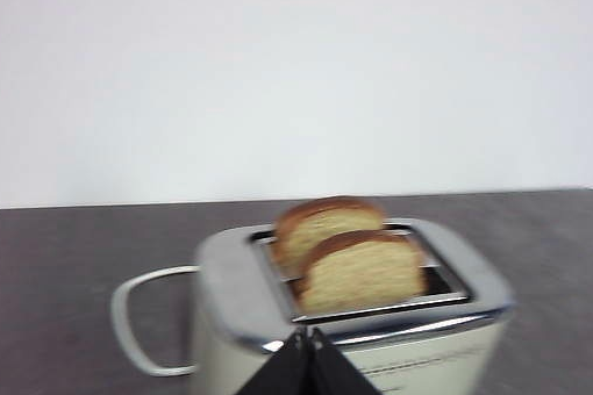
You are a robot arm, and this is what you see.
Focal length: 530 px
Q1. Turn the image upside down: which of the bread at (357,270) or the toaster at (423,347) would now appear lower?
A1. the bread

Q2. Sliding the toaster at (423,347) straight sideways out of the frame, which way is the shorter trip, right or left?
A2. right

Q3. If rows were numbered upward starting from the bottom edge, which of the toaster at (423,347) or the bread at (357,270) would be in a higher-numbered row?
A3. the bread

